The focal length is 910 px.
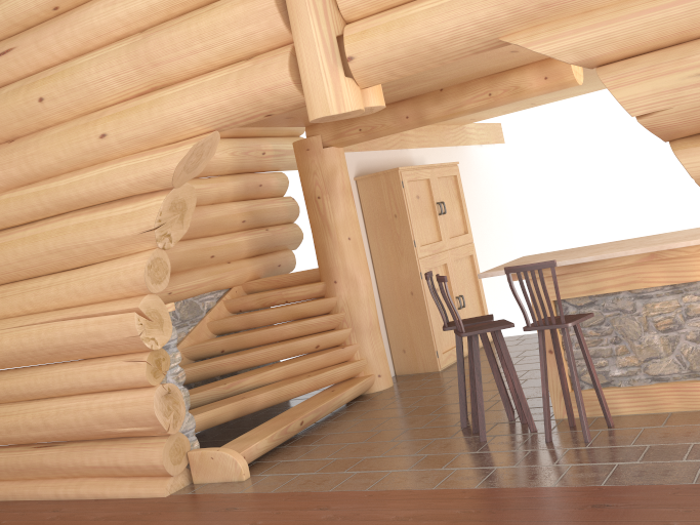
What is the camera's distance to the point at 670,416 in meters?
6.89

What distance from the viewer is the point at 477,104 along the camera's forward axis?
9.18 meters

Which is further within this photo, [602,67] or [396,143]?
[396,143]

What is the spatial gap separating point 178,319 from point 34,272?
2.08 meters

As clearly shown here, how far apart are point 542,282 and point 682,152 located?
1.63 metres

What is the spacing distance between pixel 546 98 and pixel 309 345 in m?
5.34

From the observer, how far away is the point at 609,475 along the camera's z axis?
19.1ft

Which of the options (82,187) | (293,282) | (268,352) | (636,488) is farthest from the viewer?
(293,282)

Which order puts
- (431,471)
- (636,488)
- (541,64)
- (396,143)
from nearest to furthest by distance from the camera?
(636,488)
(431,471)
(541,64)
(396,143)

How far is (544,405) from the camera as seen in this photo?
22.4ft

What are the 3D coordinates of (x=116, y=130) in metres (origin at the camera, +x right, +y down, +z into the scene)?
(-1.85, -1.05, 7.09)

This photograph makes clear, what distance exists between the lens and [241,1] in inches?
252

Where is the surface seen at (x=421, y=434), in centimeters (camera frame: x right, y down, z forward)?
(60, 145, 778)

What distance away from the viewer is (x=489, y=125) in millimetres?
15163

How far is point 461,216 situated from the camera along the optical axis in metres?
12.0

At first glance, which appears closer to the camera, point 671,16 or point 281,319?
point 671,16

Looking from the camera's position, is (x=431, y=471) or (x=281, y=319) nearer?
(x=431, y=471)

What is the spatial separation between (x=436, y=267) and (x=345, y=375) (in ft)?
6.64

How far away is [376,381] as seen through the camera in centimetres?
1013

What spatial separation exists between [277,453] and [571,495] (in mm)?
3193

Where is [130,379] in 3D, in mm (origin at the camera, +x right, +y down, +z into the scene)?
(-1792, 960, 7341)

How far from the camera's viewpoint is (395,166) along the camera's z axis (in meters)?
11.9

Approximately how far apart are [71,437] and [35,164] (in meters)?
2.39
